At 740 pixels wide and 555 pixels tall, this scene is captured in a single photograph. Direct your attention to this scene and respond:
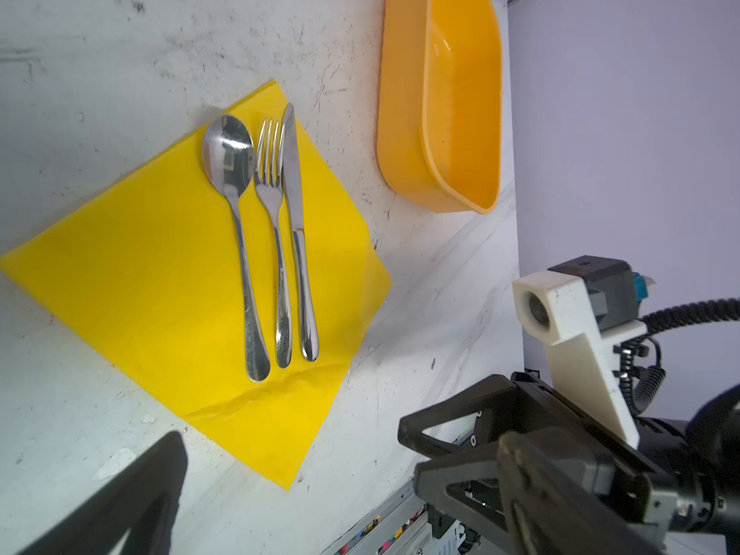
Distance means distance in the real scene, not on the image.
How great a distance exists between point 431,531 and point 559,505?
36.4 centimetres

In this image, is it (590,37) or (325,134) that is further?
(590,37)

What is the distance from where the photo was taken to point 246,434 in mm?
202

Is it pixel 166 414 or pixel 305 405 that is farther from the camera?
pixel 305 405

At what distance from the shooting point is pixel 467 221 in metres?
0.46

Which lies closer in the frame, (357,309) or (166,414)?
(166,414)

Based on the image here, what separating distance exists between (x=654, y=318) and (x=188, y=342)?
254mm

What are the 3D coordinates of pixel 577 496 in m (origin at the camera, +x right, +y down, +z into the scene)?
(0.045, 0.045, 0.073)

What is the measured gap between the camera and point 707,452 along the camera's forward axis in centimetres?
18.3

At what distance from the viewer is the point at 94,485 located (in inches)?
5.83

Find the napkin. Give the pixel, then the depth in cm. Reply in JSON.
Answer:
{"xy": [151, 268], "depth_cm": 16.6}

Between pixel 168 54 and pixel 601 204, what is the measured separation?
66.5cm

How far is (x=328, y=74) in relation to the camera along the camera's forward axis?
270 millimetres

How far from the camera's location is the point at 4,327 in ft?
0.41

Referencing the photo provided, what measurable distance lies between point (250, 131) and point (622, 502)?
28.3cm

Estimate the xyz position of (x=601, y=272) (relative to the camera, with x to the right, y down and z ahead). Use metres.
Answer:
(0.112, -0.002, 0.162)

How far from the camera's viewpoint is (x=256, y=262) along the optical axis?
8.44 inches

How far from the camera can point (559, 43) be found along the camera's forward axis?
610mm
